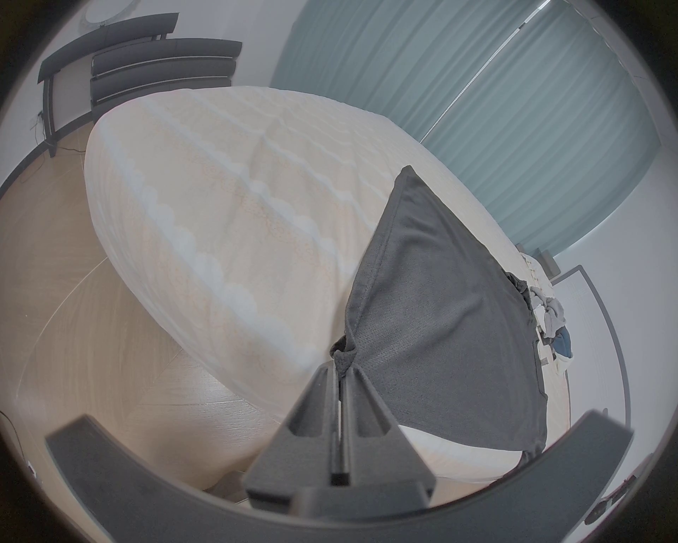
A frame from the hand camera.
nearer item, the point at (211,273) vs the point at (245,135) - The point at (211,273).
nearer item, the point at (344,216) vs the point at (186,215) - The point at (186,215).
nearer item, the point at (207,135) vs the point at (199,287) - The point at (199,287).
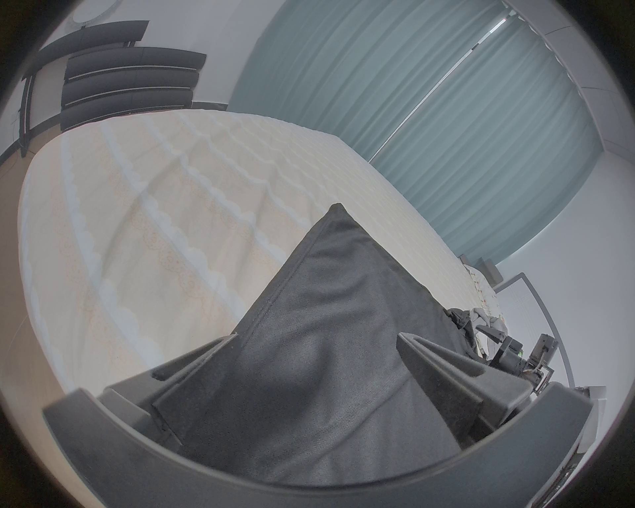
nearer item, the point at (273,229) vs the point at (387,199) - The point at (273,229).
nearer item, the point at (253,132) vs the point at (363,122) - The point at (253,132).
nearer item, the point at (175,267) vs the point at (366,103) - The point at (175,267).
